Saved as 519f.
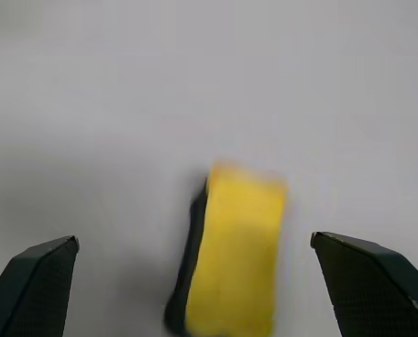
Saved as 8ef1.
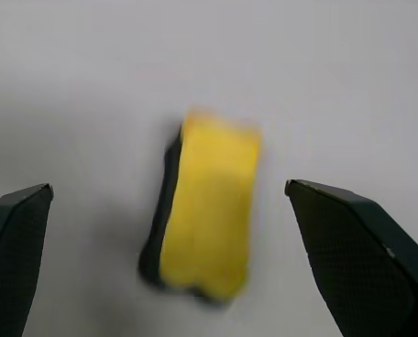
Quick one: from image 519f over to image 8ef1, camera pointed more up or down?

down

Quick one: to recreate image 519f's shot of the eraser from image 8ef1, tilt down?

no

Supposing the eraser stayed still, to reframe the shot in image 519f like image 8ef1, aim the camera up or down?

down

